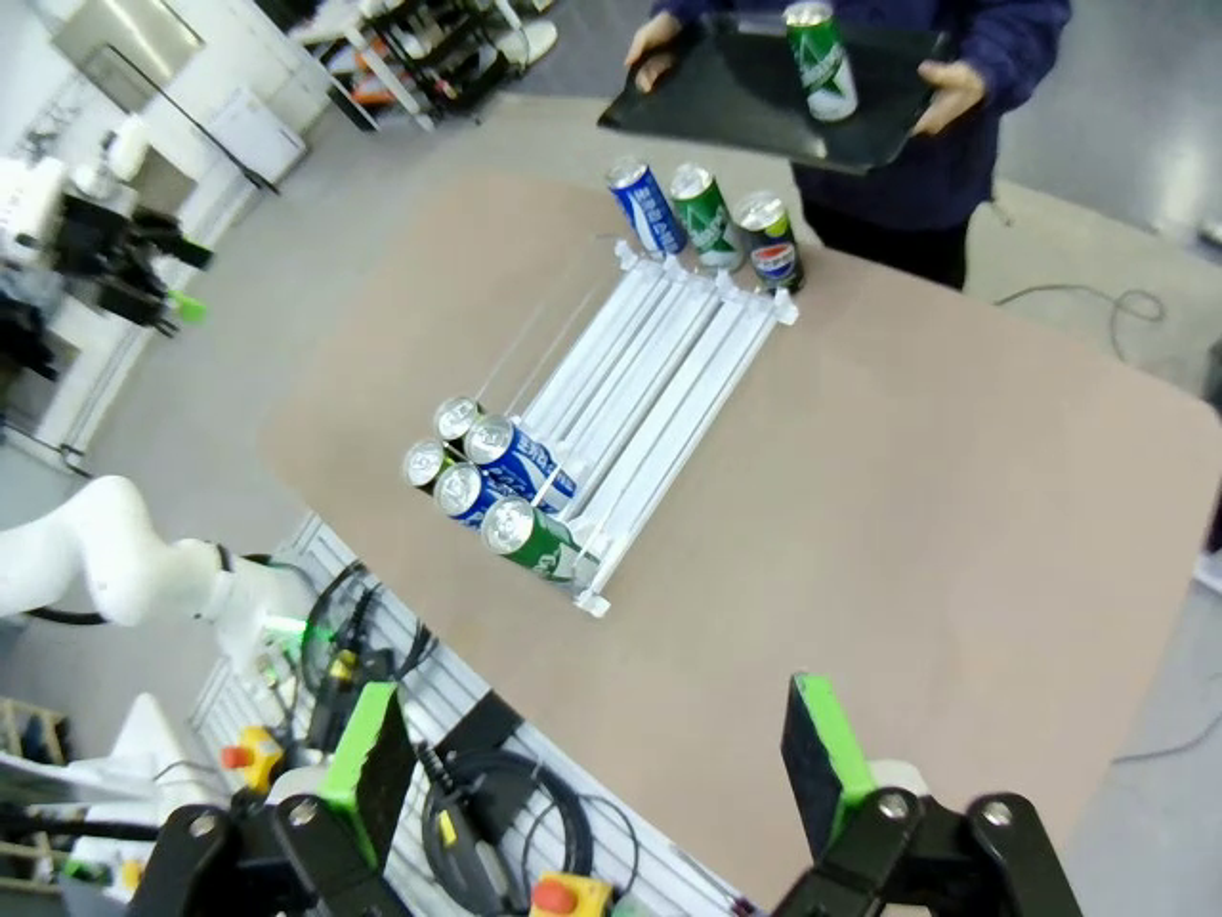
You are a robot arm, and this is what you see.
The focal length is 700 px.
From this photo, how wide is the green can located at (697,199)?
I'd estimate 5.1 cm.

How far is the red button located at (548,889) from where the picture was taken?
62.6 cm or so.

